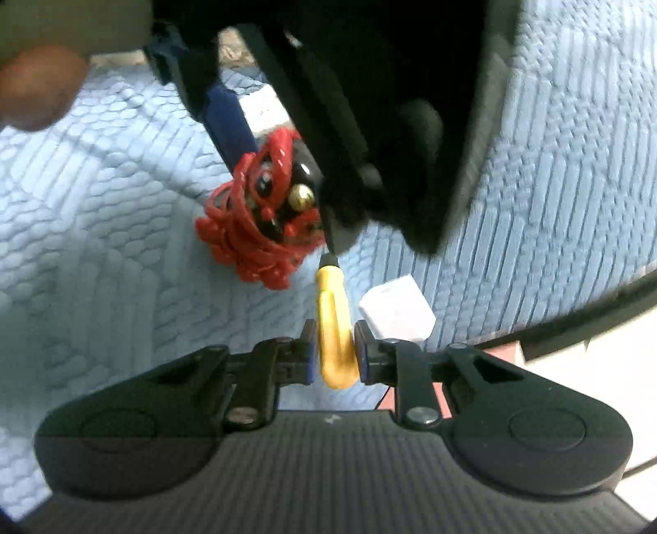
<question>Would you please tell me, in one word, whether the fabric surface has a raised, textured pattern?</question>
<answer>Yes</answer>
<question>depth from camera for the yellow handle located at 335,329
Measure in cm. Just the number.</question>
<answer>12.7</answer>
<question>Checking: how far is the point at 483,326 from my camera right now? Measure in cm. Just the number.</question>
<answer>27.2</answer>
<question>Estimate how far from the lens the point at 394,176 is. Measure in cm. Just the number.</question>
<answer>8.2</answer>
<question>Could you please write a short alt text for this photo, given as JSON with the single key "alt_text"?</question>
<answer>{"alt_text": "Wrist-camera view of a black gripper and several objects on a pale blue quilted fabric surface"}</answer>
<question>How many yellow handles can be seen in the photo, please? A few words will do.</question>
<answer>One yellow handle</answer>
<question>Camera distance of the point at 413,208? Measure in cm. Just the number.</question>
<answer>8.4</answer>
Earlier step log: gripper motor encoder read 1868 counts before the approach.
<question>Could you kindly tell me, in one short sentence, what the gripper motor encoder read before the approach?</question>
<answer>The gripper motor encoder read 1868 counts before the approach.</answer>
